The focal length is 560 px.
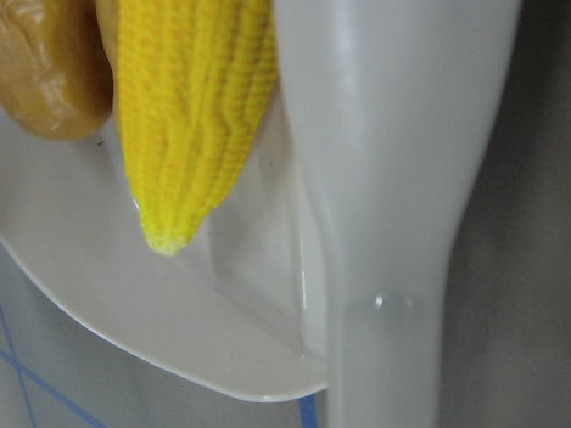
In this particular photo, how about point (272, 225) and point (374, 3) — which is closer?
point (374, 3)

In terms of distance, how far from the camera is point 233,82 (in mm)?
148

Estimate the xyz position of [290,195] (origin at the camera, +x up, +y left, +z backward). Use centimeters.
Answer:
(0.7, -0.2, -20.7)

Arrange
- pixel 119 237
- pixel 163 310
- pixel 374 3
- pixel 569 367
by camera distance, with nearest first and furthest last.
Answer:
pixel 374 3 < pixel 569 367 < pixel 163 310 < pixel 119 237

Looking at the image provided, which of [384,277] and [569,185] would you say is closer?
[384,277]

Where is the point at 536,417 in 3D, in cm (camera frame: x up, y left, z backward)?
(-6.5, -8.0, -17.7)

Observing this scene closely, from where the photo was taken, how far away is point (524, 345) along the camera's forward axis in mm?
172

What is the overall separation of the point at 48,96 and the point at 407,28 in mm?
157

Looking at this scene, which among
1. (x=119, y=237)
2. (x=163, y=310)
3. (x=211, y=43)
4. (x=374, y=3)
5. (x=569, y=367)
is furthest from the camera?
(x=119, y=237)

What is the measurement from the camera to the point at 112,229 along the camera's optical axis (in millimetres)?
282

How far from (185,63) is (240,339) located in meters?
0.133

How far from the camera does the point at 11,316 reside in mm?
537

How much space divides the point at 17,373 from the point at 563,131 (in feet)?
1.905

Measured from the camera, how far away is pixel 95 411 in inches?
18.06

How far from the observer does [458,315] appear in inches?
7.32

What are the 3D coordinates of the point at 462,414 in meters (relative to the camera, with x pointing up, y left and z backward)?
(-0.071, -0.062, -0.198)

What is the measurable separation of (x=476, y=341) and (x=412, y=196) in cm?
10.6

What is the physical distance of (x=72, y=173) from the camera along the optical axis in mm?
279

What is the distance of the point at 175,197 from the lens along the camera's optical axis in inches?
7.05

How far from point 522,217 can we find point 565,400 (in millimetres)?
59

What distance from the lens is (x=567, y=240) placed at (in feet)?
0.497

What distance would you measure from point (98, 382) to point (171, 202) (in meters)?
0.303

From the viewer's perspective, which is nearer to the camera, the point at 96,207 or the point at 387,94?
the point at 387,94
